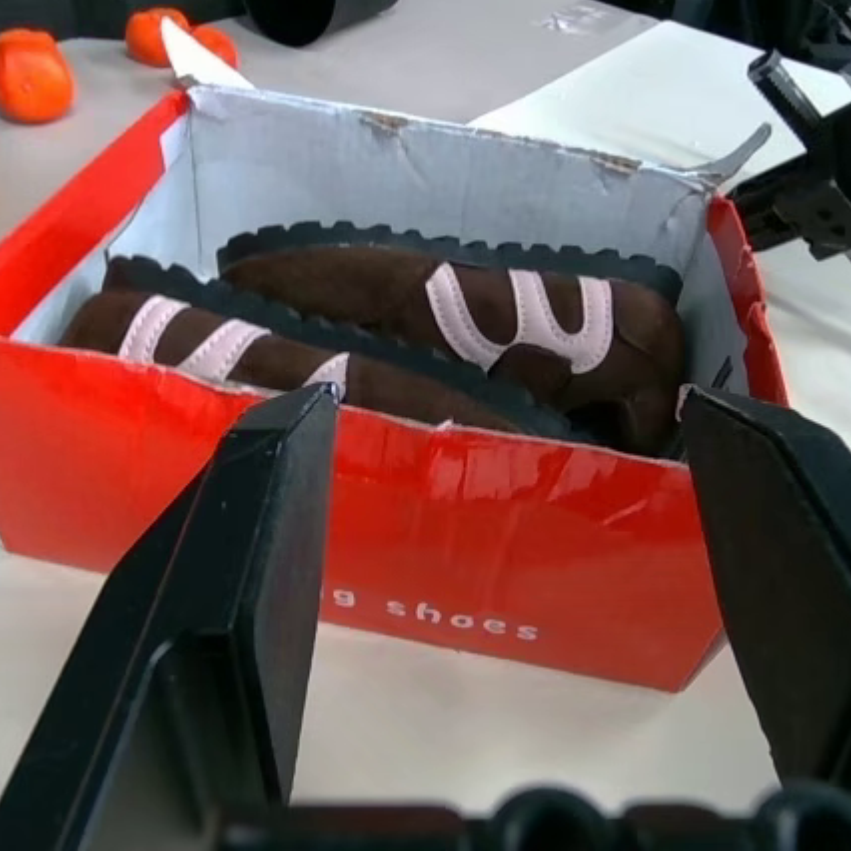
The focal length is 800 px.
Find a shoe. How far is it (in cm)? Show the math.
Location: (136, 326)
Endpoints: (79, 313), (480, 405)
Size in the image = √((480 − 79)² + (405 − 313)²) = 411 px
Physical size ≈ 10.7 cm
Distance = focal length × physical size ÷ size in the image = 800 × 10.7 ÷ 411 = 20.8 cm
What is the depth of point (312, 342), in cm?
20.9
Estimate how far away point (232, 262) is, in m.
0.247
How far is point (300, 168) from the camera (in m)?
0.267
